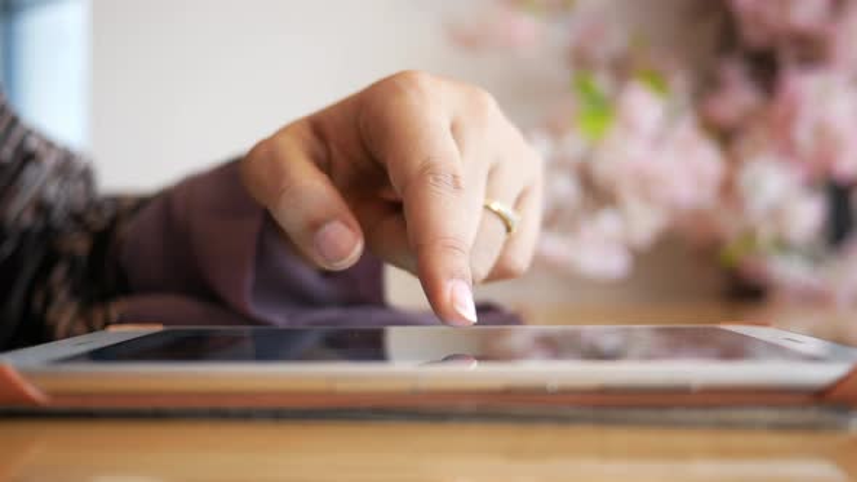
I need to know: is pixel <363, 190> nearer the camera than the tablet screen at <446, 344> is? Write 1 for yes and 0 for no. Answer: 0
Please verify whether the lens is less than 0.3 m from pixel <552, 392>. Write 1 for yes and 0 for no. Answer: 1
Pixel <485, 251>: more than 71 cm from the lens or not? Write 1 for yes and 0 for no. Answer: 0
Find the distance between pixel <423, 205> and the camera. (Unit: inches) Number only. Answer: 12.2
